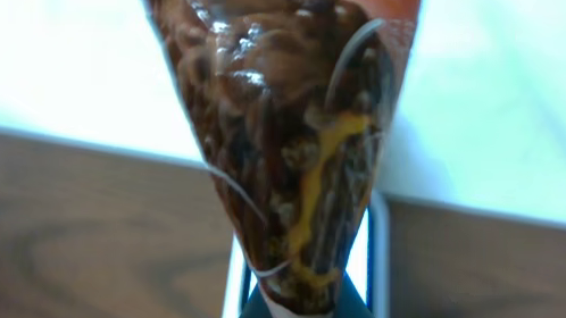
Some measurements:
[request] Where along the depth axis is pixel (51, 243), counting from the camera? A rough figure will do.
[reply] 30cm
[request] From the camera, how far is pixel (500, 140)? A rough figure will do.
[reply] 25cm
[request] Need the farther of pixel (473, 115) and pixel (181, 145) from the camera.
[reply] pixel (181, 145)
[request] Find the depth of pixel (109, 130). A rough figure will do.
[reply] 33cm
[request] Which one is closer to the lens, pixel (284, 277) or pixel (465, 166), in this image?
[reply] pixel (284, 277)
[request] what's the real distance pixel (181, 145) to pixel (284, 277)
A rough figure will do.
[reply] 28cm
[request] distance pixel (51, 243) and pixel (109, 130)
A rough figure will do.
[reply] 10cm
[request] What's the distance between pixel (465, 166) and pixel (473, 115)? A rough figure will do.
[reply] 5cm
